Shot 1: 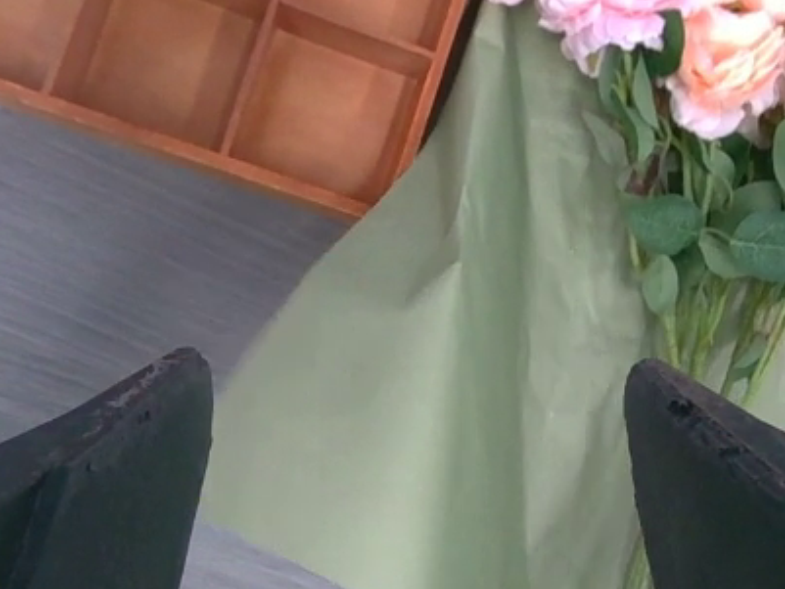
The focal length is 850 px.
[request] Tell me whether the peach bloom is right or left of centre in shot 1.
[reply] right
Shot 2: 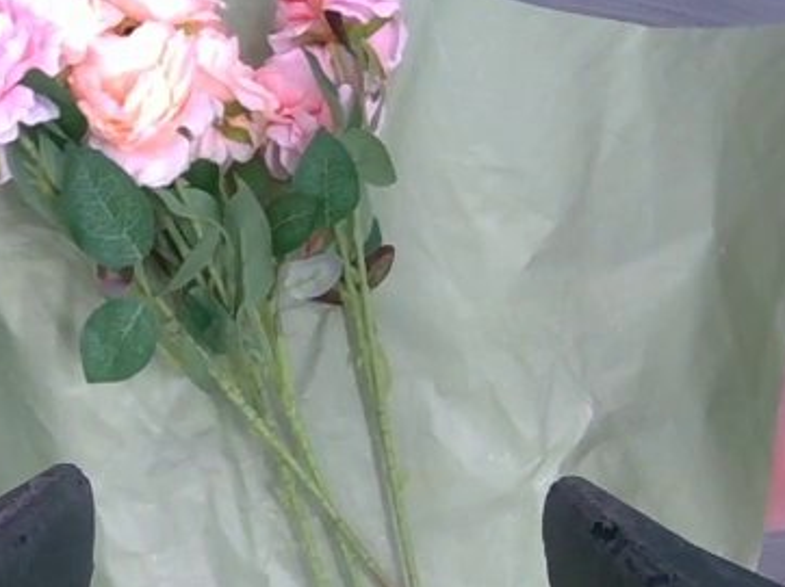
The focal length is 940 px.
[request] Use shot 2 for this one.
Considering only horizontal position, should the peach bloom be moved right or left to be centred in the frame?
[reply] right
